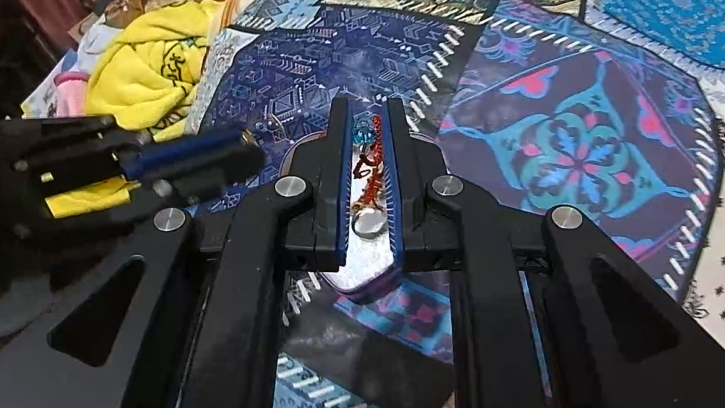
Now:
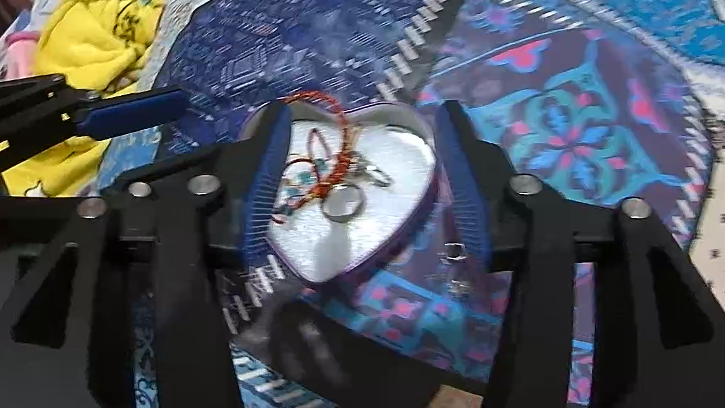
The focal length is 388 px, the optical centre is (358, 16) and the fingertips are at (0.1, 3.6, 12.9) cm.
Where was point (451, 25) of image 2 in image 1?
[468, 58]
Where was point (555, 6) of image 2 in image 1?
[567, 31]
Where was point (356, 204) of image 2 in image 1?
[382, 222]
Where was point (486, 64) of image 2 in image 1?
[500, 93]
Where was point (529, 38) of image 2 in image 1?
[540, 65]
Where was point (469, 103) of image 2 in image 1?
[485, 129]
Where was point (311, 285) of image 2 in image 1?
[344, 293]
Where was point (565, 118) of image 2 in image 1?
[573, 139]
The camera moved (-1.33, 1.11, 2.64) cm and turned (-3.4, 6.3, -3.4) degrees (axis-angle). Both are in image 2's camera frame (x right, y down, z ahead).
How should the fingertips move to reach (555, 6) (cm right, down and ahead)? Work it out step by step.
In image 1: (567, 31)
Lens distortion: too large to triangulate
Estimated depth ≈ 25.4 cm
Right of the camera ≈ 14.2 cm
Down from the camera ≈ -0.7 cm
Offset = (right, down, depth) - fingertips = (14.2, -0.7, 25.4) - (0.1, 3.6, 12.9) = (14.1, -4.3, 12.5) cm
Between the fingers? no
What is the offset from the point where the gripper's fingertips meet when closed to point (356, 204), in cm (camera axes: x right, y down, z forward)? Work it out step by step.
In image 1: (382, 222)
Lens distortion: large, but it mostly cancels out here
Corrected for the turn = (382, 222) rotated by (3.4, -6.3, 3.4) degrees = (328, 193)
Disparity in x = 328 - 356 = -28 px
Pixels from centre = 328 - 358 = -30 px
Depth = (focal length * move right - pixels from centre * move ahead) / disparity = (388 * (-1.33) - (-30) * 2.64) / (-28) = (-516.04 - (-79.2)) / (-28) = -436.84 / (-28) = 15.6 cm
Right of the camera ≈ -0.1 cm
Down from the camera ≈ 8.3 cm
Offset = (right, down, depth) - fingertips = (-0.1, 8.3, 15.6) - (0.1, 3.6, 12.9) = (-0.2, 4.7, 2.7) cm
Between the fingers? no
